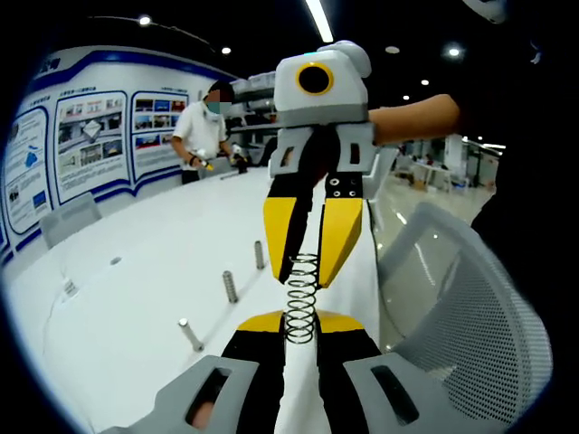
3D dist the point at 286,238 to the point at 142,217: 81.1 centimetres
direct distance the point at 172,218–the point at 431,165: 605.9 centimetres
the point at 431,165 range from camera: 438.7 centimetres
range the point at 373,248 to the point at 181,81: 298.8 centimetres
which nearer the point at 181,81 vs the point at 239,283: The point at 239,283
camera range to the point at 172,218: 60.2 centimetres
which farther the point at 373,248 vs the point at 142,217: The point at 142,217
